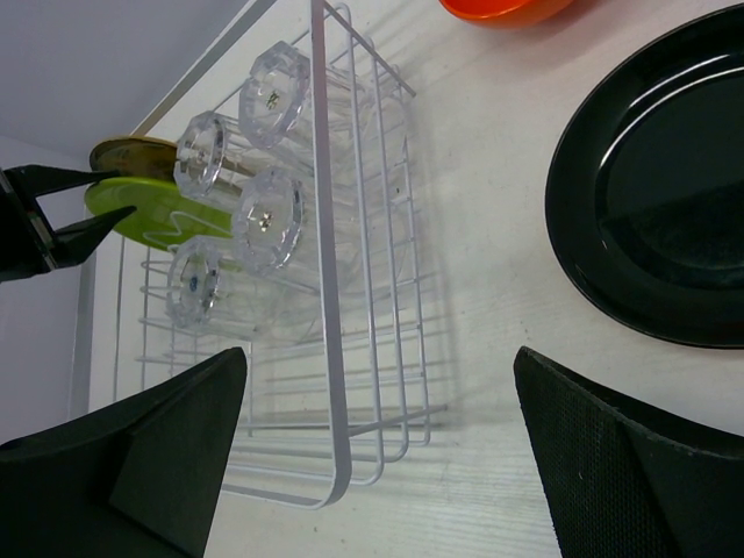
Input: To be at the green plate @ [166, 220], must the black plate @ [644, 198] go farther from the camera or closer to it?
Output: farther
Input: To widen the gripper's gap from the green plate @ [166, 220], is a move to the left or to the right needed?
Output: right
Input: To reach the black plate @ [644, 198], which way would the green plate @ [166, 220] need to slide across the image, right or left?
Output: right
